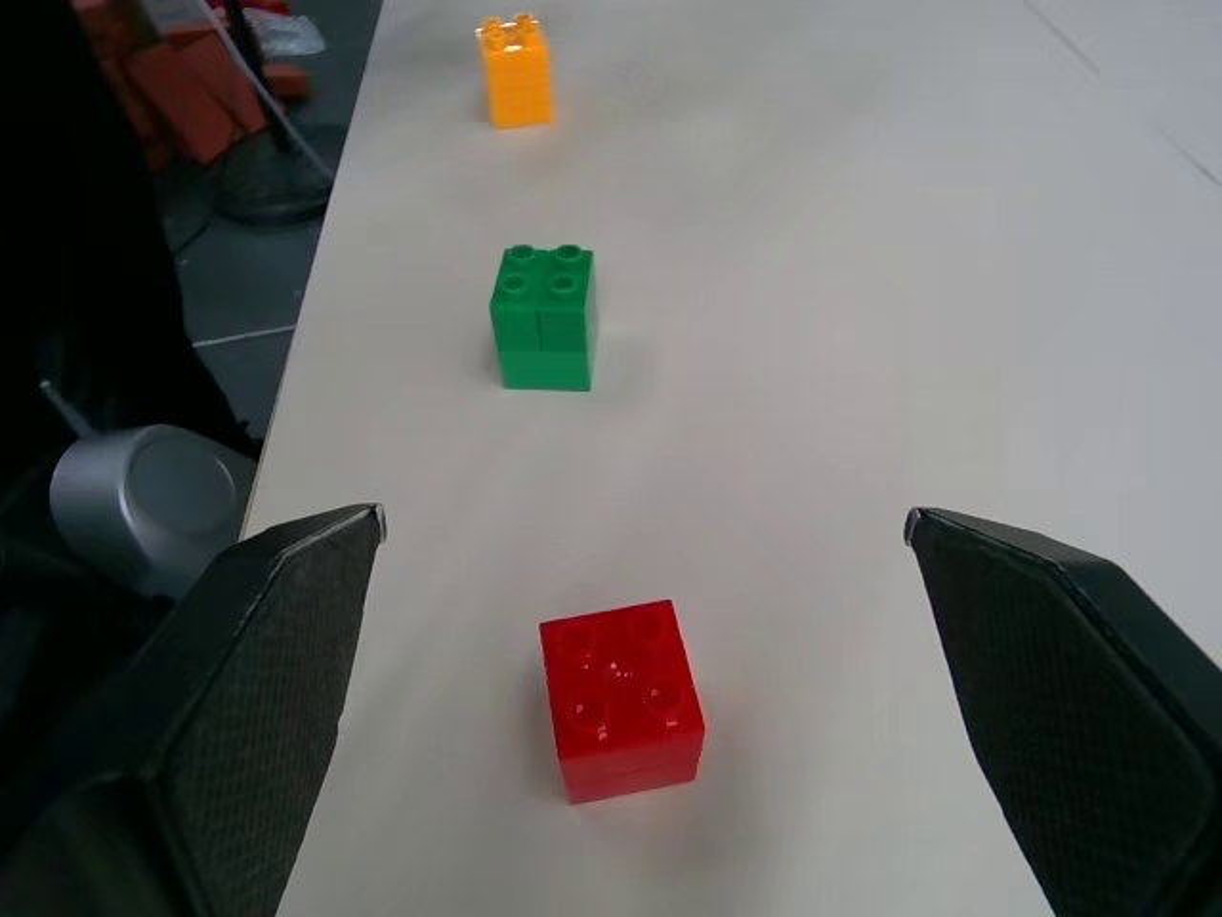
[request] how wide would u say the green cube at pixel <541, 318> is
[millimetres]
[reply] 31 millimetres.
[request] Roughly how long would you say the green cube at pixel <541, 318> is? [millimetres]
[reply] 46 millimetres.
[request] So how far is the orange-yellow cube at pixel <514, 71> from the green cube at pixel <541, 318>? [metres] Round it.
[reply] 0.18 metres.
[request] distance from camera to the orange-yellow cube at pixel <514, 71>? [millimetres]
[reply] 349 millimetres.
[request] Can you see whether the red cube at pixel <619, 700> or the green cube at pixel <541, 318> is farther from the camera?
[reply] The green cube.
